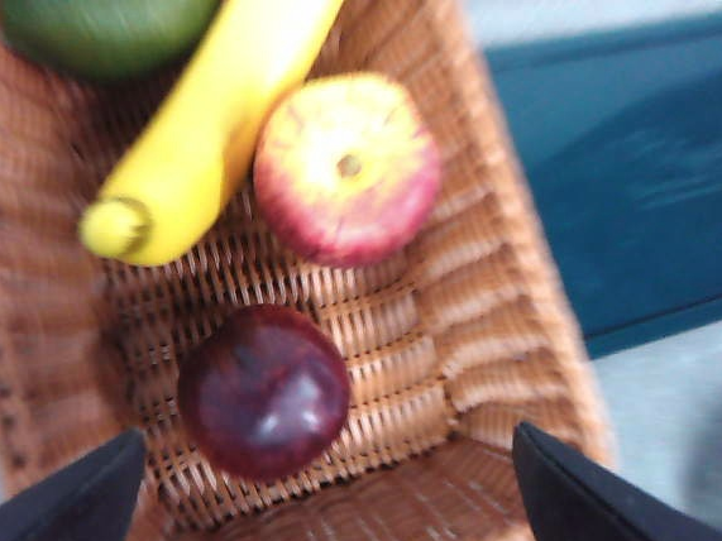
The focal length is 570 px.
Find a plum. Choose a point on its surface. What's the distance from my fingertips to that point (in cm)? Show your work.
Where the fingertips would meet: pixel (335, 442), depth ≈ 12.3 cm
Plum: pixel (264, 393), depth ≈ 18.4 cm
Ahead = object depth - fingertip depth = 18.4 - 12.3 = 6.1 cm
Right of the fingertips ≈ -2.2 cm
Down from the fingertips ≈ -0.1 cm
Straight-line distance = sqrt(ahead^2 + right^2 + down^2) = sqrt(6.1^2 + (-2.2)^2 + (-0.1)^2) = 6.5 cm
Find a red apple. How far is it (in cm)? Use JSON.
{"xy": [347, 168], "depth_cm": 19.6}
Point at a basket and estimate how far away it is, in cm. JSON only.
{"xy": [32, 253], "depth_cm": 20.0}
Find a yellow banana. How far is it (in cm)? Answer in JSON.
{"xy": [209, 127], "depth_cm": 20.6}
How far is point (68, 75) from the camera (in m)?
0.231
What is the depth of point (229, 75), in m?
0.212
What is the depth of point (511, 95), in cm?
29.4
